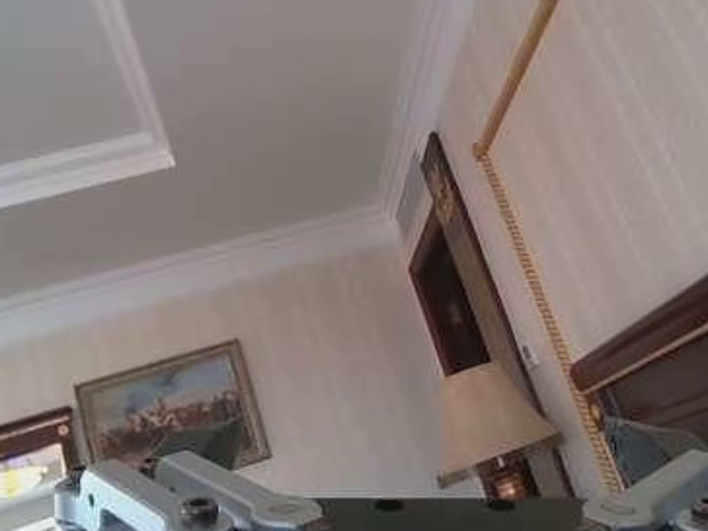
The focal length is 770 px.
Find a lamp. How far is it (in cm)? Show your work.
Location: (490, 422)
Edges: (444, 429), (557, 431)
Size in pixels = √((557 - 444)² + (431 - 429)²) = 113 px
Actual size ≈ 36.1 cm
Distance = focal length × actual size / size in pixels = 770 × 36.1 / 113 = 246.0 cm
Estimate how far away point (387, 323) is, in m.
3.984
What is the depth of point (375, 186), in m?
3.928
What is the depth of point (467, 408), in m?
2.480
